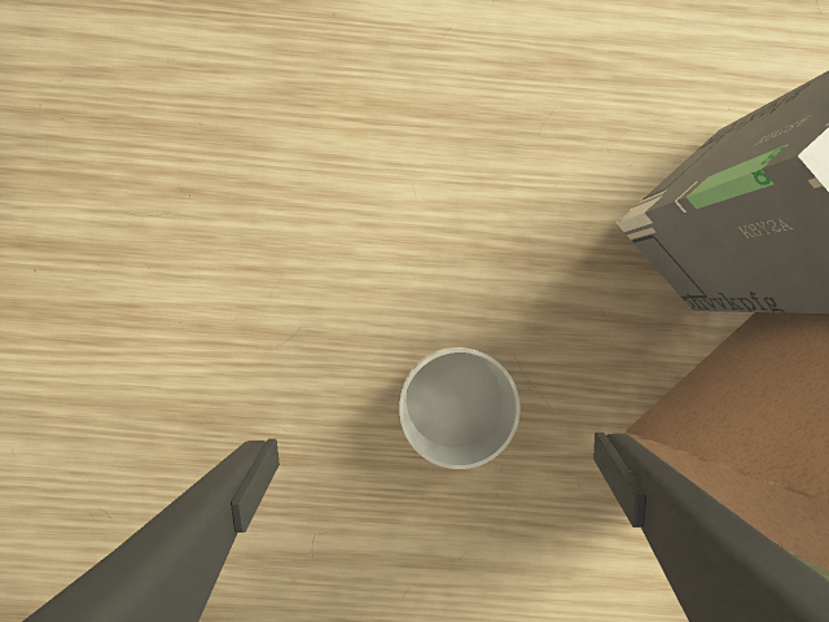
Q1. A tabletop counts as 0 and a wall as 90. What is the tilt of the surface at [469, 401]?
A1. 0 degrees

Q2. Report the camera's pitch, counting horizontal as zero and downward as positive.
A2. 88 degrees

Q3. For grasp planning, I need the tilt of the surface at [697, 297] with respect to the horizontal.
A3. 90 degrees

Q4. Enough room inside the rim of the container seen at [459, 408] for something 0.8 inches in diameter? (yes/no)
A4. Yes

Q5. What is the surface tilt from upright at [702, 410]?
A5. 10 degrees

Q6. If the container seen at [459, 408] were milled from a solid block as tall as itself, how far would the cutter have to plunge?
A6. 0.8 inches

